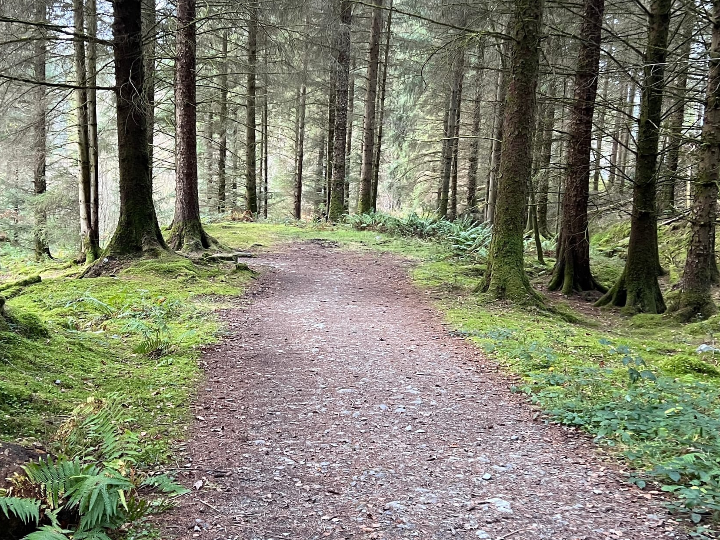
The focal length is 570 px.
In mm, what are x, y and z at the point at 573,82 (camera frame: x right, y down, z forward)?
(5036, -4519, 14157)

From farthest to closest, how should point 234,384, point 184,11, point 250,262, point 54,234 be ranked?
1. point 54,234
2. point 250,262
3. point 184,11
4. point 234,384

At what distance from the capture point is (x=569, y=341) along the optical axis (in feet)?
23.0

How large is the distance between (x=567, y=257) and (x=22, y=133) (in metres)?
12.4

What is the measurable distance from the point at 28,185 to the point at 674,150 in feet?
64.5

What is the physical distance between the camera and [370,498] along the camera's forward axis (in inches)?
132

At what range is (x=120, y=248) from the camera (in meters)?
10.1

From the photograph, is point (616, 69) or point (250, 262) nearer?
point (616, 69)

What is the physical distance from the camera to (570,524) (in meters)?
3.14

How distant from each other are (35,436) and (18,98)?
392 inches

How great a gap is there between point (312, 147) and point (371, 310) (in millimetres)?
22209

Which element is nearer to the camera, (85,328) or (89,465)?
(89,465)

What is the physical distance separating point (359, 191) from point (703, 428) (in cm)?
2033

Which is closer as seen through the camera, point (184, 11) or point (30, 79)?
point (30, 79)

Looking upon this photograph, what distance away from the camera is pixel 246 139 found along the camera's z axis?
24322 mm

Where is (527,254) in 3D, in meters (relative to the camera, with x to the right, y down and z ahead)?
(4.90, -0.49, 17.71)

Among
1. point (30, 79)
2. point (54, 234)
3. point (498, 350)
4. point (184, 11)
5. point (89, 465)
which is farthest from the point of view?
point (54, 234)

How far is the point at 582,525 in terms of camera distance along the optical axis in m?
3.14

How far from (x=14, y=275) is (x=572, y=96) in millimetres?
14454

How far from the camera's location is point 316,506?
323 centimetres

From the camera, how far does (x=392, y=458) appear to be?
12.9 feet

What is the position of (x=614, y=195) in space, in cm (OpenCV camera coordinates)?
(787, -237, 1884)

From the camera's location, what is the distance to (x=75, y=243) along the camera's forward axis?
1790 cm
